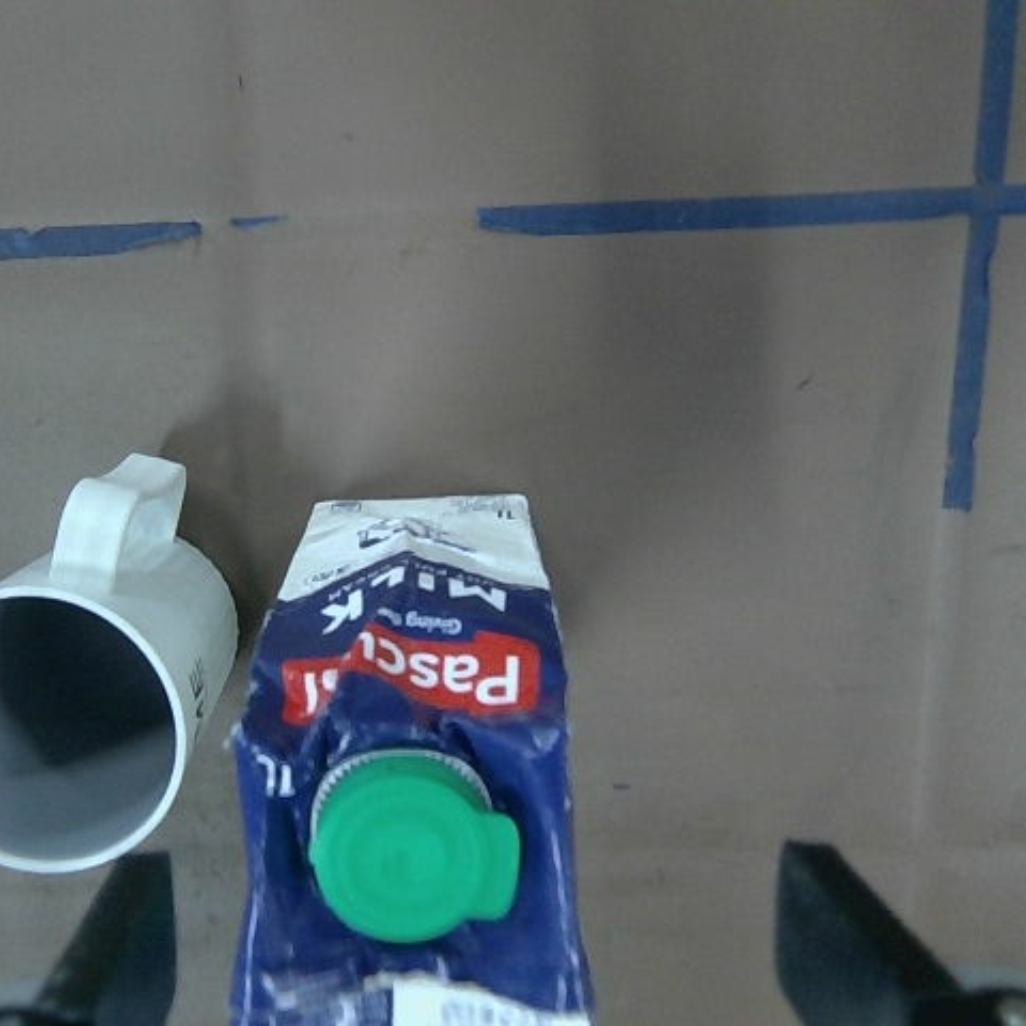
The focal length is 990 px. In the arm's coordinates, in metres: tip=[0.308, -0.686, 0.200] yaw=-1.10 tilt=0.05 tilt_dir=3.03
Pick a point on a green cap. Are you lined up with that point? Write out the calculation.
Green cap: at (413, 853)
Going straight down, the gripper lands at: (466, 849)
Error right in the image ≈ -0.009 m
Error up in the image ≈ -0.001 m
Image right, in the arm's axes = (cos(yaw), sin(yaw)) = (cos(-1.10), sin(-1.10)) = (0.454, -0.891)
Image up, in the arm's axes = (-sin(yaw), cos(yaw)) = (0.891, 0.454)
Move = error right · image right + error up · image up = -0.009 · (0.454, -0.891) + (-0.001) · (0.891, 0.454) = (-0.005, 0.008) m
Goal = tip + move = (0.308, -0.686) + (-0.005, 0.008) = (0.303, -0.678) m
Length of the move = √((-0.005)² + 0.008²) = 0.009 m
Lined up (within 0.02 m)? 0.009 < 0.02, so yes
